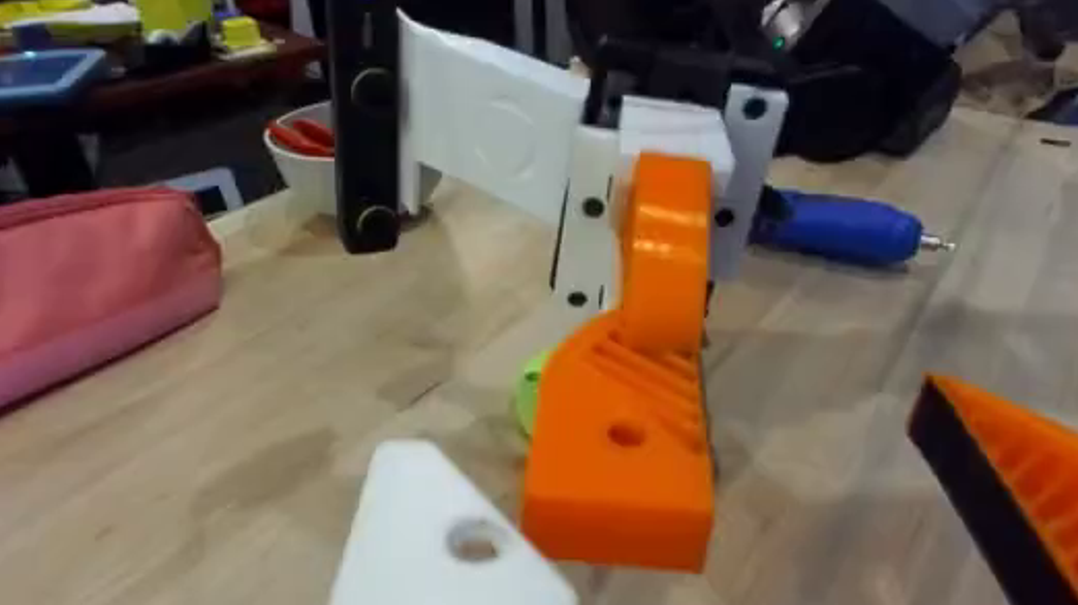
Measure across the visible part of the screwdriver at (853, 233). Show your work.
Physical size ≈ 4.8 cm
Edges: (848, 263), (861, 198)
Size in the image = sqrt((861 - 848)^2 + (263 - 198)^2) = 66 px
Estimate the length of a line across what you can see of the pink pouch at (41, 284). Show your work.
Physical size ≈ 11.0 cm
Edges: (8, 206), (78, 372)
Size in the image = sqrt((78 - 8)^2 + (372 - 206)^2) = 180 px
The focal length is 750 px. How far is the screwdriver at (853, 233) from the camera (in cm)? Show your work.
Depth = focal length * physical size / size in the image = 750 * 4.8 / 66 = 54.5 cm
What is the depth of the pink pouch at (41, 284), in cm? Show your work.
Depth = focal length * physical size / size in the image = 750 * 11.0 / 180 = 45.8 cm
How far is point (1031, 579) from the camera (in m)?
0.131
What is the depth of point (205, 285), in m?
0.527
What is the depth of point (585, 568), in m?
0.352
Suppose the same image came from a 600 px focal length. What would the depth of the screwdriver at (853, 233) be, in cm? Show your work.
Depth = focal length * physical size / size in the image = 600 * 4.8 / 66 = 43.6 cm
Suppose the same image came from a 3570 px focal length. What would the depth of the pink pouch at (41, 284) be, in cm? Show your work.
Depth = focal length * physical size / size in the image = 3570 * 11.0 / 180 = 218.2 cm
